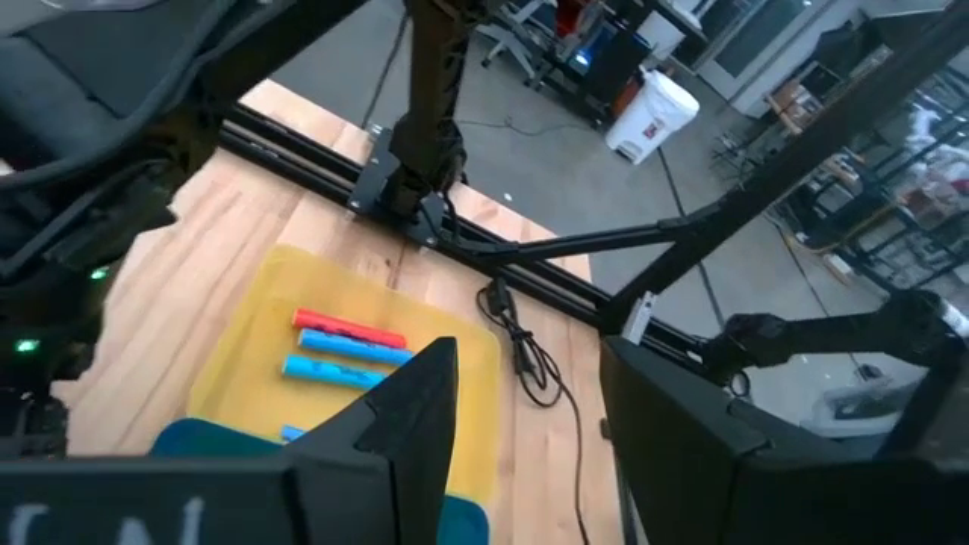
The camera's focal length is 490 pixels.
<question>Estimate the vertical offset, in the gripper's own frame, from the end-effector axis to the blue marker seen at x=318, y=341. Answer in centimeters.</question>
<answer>Shift 16.8 cm down.</answer>
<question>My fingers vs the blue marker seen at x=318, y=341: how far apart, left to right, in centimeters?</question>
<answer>Approximately 17.8 cm to the left.</answer>
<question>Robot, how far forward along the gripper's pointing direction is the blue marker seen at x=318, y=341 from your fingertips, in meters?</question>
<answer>It's 0.333 m.</answer>
